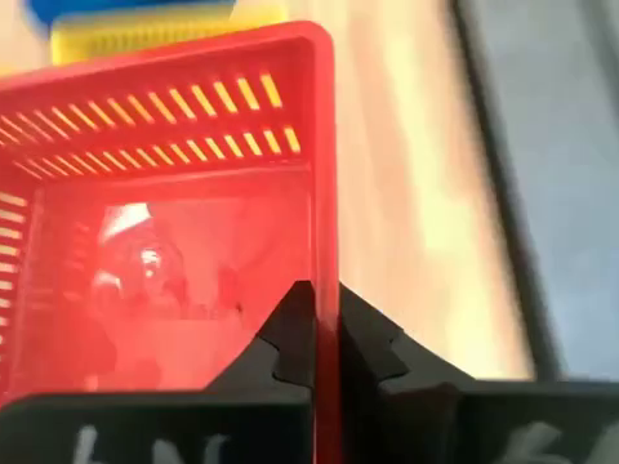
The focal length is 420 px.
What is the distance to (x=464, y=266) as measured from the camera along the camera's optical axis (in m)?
0.511

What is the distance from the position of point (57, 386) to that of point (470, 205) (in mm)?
481

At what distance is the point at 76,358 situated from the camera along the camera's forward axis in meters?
0.169

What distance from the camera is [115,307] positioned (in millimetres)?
172

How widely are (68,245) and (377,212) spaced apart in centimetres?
37.4

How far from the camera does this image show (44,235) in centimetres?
18.6

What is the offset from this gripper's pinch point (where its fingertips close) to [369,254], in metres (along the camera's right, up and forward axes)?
(0.066, -0.008, 0.382)

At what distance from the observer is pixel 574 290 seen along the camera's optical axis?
139.6 cm

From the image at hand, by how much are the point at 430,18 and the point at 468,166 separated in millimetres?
213

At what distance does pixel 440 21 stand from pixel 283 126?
52.5 cm

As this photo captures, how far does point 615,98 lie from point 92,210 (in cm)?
190.2

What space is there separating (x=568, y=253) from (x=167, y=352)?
60.62 inches

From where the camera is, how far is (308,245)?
0.548ft

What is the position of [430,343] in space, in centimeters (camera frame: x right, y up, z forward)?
(13.6, -12.7, 48.5)

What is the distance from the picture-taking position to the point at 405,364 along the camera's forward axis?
0.216 feet

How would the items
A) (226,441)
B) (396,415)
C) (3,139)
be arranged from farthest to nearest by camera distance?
(3,139) → (396,415) → (226,441)

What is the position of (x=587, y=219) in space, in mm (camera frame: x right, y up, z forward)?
(924, 41, 1456)

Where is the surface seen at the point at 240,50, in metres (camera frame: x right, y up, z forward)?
(-0.020, 0.052, 0.118)

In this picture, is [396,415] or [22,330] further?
[22,330]

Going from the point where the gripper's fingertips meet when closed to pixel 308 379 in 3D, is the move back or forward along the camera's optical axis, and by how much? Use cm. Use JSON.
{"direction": "back", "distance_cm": 4.9}

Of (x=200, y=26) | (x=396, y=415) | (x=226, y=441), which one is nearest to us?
(x=226, y=441)

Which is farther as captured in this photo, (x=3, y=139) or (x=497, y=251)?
(x=497, y=251)

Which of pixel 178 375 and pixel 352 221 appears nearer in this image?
pixel 178 375

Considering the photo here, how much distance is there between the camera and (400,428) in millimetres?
58

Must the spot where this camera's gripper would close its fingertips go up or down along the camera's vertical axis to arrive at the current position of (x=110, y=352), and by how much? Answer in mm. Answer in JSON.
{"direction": "down", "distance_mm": 32}

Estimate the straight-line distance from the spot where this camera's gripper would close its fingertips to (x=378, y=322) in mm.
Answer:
30

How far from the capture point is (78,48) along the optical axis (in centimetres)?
27.3
